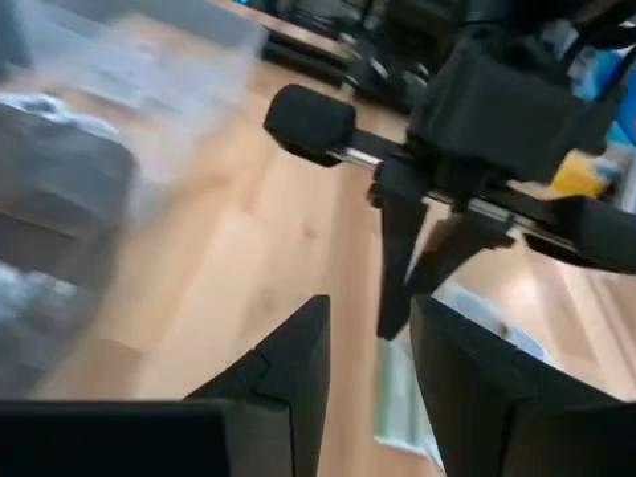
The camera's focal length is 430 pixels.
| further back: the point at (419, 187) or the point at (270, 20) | the point at (270, 20) |
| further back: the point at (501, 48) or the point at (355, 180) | the point at (355, 180) |
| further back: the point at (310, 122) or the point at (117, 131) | the point at (117, 131) |
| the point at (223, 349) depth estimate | 10.6 inches |
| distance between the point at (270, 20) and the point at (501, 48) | 23.7 inches |
